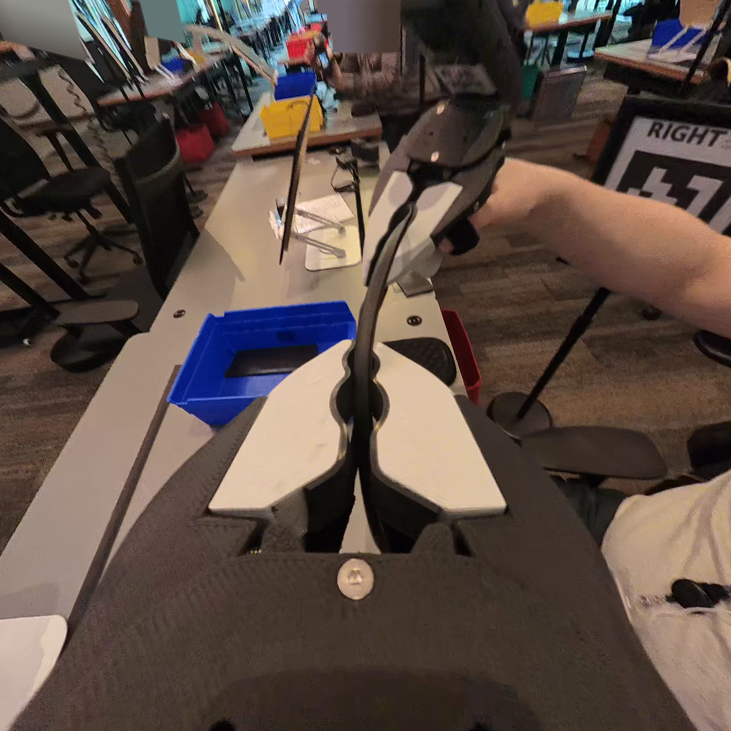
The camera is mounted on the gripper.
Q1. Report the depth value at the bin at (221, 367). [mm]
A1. The depth is 629 mm.

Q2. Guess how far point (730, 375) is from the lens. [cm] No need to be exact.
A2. 128 cm or so.

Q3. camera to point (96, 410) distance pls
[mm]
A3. The depth is 622 mm.

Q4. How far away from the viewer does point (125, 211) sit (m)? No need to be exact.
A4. Looks like 2.65 m.

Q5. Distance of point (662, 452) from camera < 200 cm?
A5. yes

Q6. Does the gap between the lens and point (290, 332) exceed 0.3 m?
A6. yes

